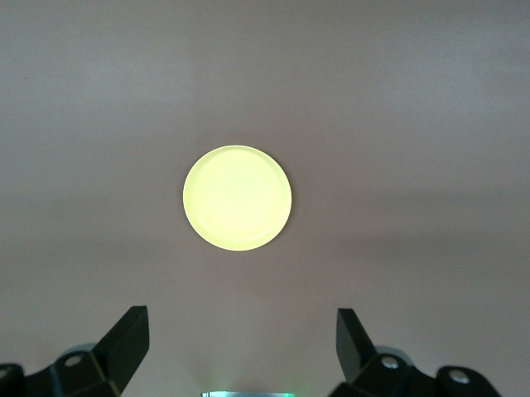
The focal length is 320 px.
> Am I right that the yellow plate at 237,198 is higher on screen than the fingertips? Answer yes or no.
Yes.
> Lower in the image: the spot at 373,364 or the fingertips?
The spot at 373,364.
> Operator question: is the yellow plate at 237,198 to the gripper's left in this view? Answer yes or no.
Yes.
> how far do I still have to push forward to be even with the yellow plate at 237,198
Approx. 40 centimetres.
